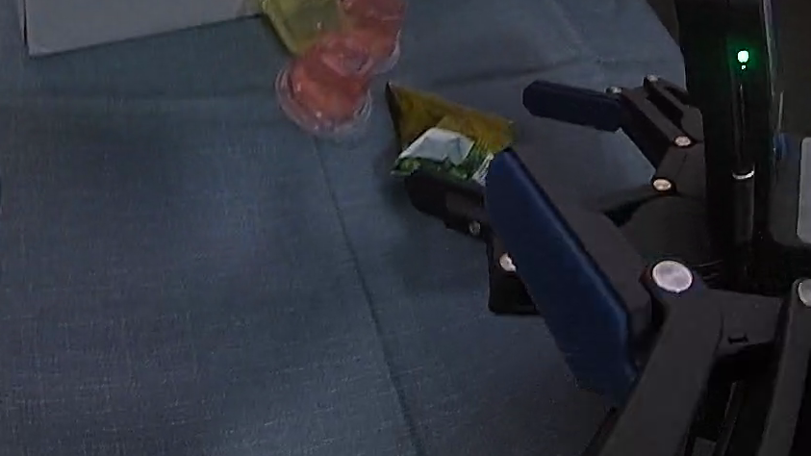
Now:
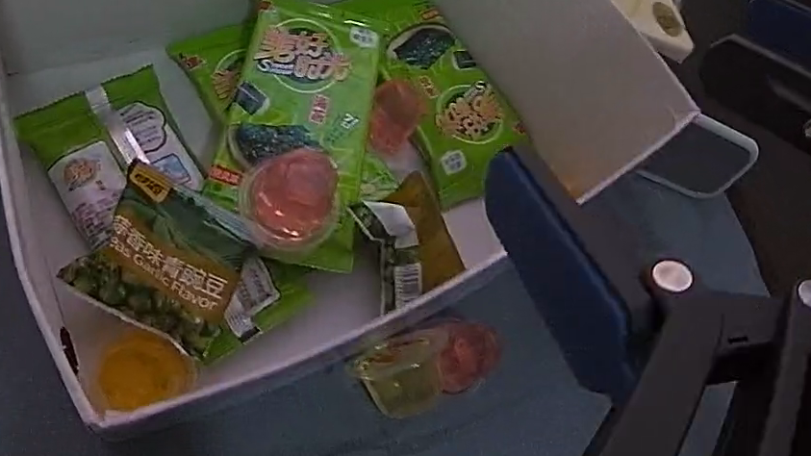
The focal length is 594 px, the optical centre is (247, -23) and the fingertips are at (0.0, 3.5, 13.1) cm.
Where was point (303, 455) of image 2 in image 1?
[216, 88]
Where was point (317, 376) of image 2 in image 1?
[230, 23]
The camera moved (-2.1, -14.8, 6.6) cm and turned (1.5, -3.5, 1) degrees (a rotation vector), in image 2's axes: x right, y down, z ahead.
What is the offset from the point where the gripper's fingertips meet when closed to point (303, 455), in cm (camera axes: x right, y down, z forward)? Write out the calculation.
Match in image 1: (216, 88)
Lens distortion: too large to triangulate
Estimated depth: about 19.1 cm
Right of the camera: about 2.4 cm
Down from the camera: about 20.3 cm
From the fingertips = (right, down, depth) - fingertips = (2.4, 20.3, 19.1) - (0.0, 3.5, 13.1) = (2.4, 16.8, 6.0) cm
Between the fingers? no
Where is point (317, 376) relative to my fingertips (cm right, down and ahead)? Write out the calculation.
Match in image 1: (230, 23)
Lens distortion: too large to triangulate
Estimated depth: about 22.1 cm
Right of the camera: about 3.1 cm
Down from the camera: about 17.9 cm
From the fingertips = (right, down, depth) - fingertips = (3.1, 17.9, 22.1) - (0.0, 3.5, 13.1) = (3.1, 14.4, 9.0) cm
Between the fingers? no
